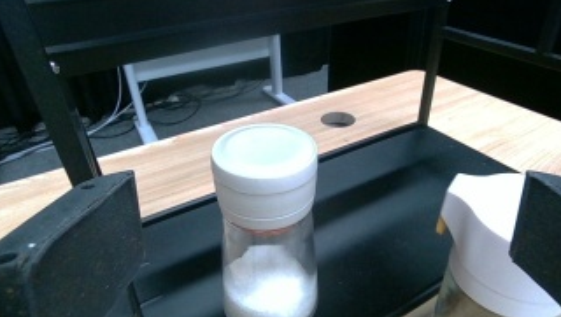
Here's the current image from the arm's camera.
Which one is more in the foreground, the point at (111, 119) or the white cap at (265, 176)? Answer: white cap at (265, 176)
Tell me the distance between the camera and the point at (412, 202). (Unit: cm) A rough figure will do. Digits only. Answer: 37
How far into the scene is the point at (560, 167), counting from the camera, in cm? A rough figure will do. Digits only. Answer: 43
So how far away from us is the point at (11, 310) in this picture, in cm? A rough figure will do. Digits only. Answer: 5
